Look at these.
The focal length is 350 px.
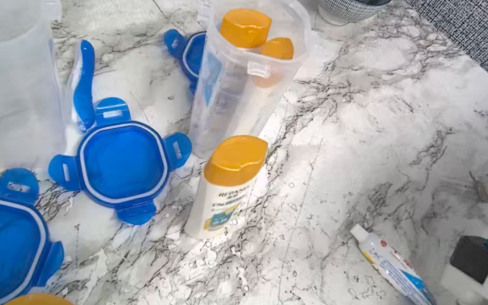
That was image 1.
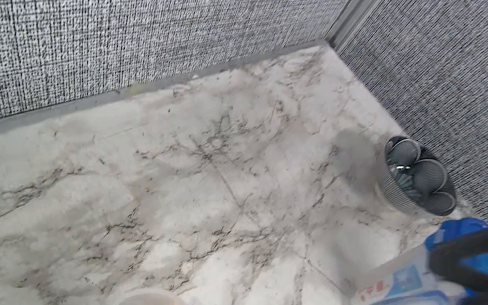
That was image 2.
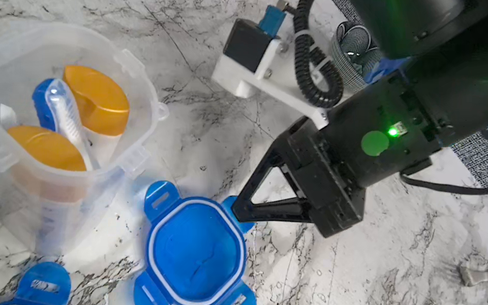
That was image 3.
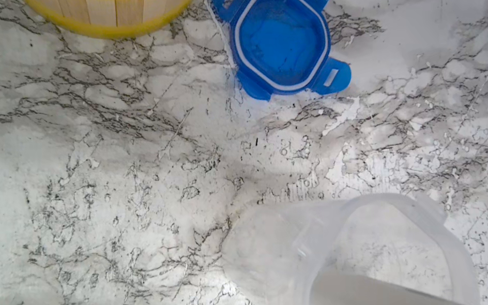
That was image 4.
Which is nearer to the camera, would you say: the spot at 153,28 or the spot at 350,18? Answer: spot at 153,28
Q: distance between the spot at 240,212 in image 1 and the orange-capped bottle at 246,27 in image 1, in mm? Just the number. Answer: 152
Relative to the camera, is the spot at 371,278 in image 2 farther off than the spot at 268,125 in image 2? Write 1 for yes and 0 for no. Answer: 0
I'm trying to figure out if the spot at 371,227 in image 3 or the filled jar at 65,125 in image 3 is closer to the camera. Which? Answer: filled jar at 65,125 in image 3
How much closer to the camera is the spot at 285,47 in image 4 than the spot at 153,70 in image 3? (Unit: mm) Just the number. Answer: 76
